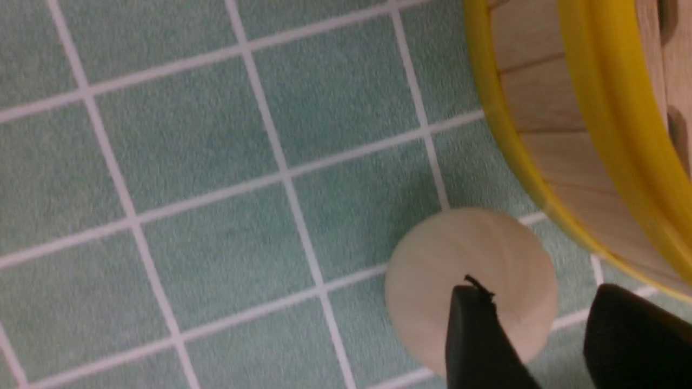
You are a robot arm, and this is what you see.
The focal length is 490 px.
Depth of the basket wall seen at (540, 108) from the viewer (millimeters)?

131 mm.

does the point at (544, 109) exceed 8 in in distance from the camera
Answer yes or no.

No.

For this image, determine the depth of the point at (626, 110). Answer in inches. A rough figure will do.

4 in.

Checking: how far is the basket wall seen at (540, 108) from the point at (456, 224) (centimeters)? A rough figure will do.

4 cm.

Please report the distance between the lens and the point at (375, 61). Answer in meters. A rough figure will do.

0.15 m.

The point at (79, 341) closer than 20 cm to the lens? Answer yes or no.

Yes.

